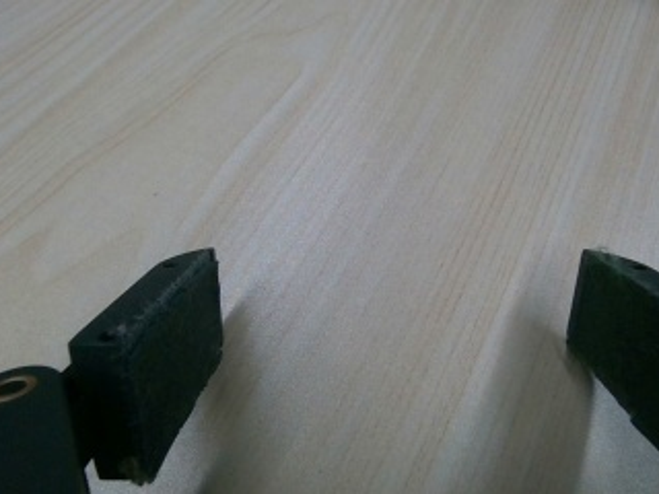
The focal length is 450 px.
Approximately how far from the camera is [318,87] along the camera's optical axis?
141 mm

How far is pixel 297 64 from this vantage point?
146 millimetres

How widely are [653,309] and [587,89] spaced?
96mm

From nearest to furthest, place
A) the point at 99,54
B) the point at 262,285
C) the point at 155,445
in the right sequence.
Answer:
1. the point at 155,445
2. the point at 262,285
3. the point at 99,54

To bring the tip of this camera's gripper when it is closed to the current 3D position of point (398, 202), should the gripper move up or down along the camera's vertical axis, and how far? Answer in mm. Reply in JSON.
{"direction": "up", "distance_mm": 19}

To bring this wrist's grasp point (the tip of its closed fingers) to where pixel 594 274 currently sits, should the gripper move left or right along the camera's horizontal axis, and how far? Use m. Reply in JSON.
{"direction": "right", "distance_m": 0.033}

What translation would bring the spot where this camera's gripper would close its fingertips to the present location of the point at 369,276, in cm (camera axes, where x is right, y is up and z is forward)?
(-0.7, 0.0, -0.3)

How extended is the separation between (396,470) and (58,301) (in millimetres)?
88

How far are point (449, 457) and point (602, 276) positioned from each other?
47 millimetres

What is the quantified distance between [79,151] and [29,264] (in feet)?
0.119

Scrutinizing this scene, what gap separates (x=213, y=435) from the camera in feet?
0.311

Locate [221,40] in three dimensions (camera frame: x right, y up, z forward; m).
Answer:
(-0.037, 0.070, 0.154)

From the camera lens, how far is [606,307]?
0.254 feet

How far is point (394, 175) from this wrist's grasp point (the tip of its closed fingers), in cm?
2.9

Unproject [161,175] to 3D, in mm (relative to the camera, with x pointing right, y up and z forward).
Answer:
(-46, 20, 127)

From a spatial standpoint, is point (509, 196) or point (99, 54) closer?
point (509, 196)

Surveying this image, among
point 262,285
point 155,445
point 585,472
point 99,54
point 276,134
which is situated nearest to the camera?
point 155,445

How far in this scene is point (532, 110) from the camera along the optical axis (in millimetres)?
133

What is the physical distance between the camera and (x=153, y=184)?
0.414ft

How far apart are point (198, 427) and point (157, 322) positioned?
3.9 centimetres

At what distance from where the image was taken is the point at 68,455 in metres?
0.050

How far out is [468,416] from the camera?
3.68 inches

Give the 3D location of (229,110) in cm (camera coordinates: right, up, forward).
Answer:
(-3.0, 4.2, 13.8)

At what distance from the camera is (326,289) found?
0.357 ft

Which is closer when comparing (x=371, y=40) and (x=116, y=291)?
(x=116, y=291)

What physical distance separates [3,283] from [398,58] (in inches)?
5.07

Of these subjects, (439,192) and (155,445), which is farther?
(439,192)
